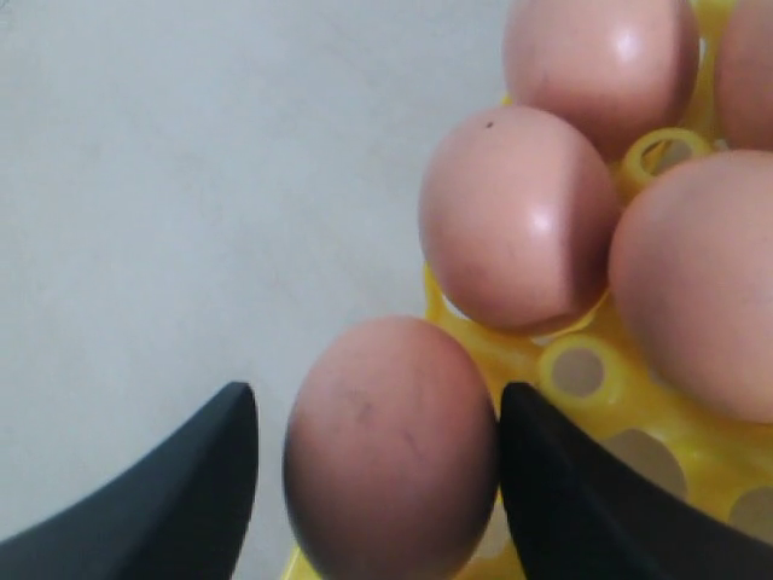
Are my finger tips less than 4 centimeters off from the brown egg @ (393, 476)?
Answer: Yes
